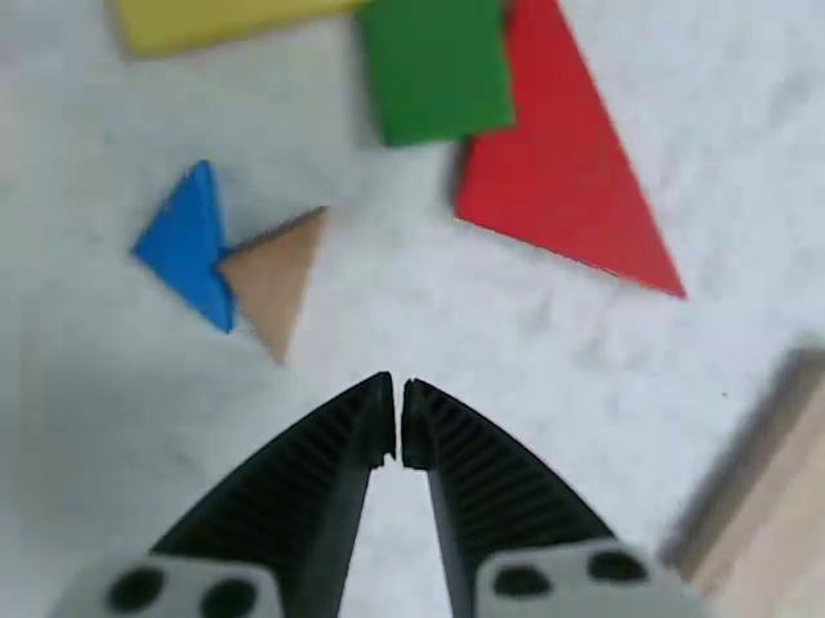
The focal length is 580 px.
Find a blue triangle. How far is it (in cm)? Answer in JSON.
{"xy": [191, 251], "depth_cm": 17.2}
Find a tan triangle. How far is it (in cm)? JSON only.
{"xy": [273, 276], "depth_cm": 17.6}
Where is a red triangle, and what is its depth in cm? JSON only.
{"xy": [554, 169], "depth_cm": 17.2}
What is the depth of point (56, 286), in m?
0.18
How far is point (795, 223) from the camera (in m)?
0.18
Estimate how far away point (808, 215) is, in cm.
18.1
